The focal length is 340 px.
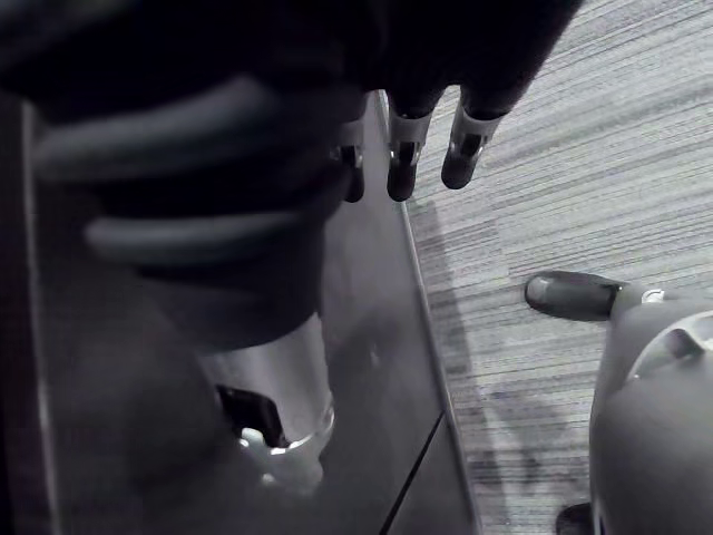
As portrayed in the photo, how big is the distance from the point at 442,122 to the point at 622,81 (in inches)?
10.31

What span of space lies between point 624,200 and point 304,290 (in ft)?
1.942

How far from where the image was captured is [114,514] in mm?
70

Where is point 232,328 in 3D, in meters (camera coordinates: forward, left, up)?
(0.063, 0.022, -0.009)

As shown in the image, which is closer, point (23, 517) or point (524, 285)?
point (23, 517)

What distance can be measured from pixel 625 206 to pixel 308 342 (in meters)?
0.588

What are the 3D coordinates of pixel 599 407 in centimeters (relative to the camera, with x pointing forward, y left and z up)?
(19.8, -14.9, -7.6)

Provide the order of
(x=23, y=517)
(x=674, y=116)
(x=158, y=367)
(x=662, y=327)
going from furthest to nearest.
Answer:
(x=674, y=116) > (x=662, y=327) > (x=158, y=367) > (x=23, y=517)

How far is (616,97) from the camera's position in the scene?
0.493m

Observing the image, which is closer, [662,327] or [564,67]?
[662,327]

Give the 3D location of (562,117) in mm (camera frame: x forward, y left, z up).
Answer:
(520, -332, 254)

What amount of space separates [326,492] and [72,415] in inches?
4.26

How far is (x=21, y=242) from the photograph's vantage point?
7.0 cm

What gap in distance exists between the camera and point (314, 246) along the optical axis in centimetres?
6.7

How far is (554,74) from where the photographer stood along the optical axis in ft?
1.736

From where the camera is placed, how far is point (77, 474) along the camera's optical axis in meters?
0.072

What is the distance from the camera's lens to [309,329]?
75mm

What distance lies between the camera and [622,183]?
0.484m

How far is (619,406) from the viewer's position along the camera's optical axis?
0.182 m

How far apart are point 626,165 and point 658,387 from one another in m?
0.450

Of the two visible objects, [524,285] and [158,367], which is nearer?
[158,367]

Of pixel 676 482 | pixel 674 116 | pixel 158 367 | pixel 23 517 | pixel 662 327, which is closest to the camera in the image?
pixel 23 517

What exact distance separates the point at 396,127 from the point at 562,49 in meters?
0.594
